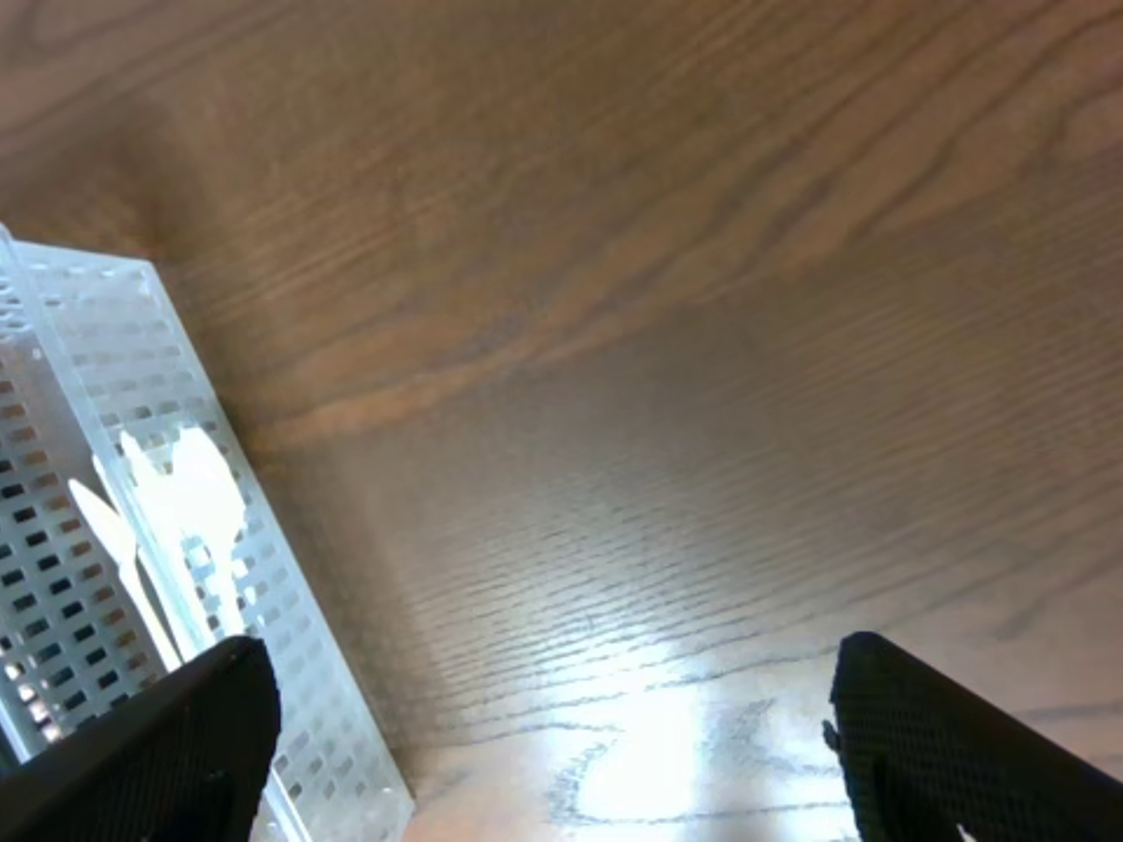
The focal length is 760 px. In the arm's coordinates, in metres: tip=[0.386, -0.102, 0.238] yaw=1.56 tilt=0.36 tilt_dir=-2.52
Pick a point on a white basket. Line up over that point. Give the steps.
White basket: at (57, 515)
Spot straight below the gripper: (665, 419)
Gap right in the picture ≈ -0.312 m
Gap up in the picture ≈ -0.060 m
Picture right, in the arm's axes = (cos(yaw), sin(yaw)) = (cos(1.56), sin(1.56)) = (0.011, 1.000)
Picture up, in the arm's axes = (-sin(yaw), cos(yaw)) = (-1.000, 0.011)
Move = gap right * picture right + gap up * picture up = -0.312 * (0.011, 1.000) + (-0.060) * (-1.000, 0.011) = (0.057, -0.313) m
New position = tip + move = (0.386, -0.102) + (0.057, -0.313) = (0.443, -0.415) m
Length of the move = sqrt(0.057^2 + (-0.313)^2) = 0.318 m
Lined up to begin with (within 0.02 m)? 0.318 >= 0.02, so no
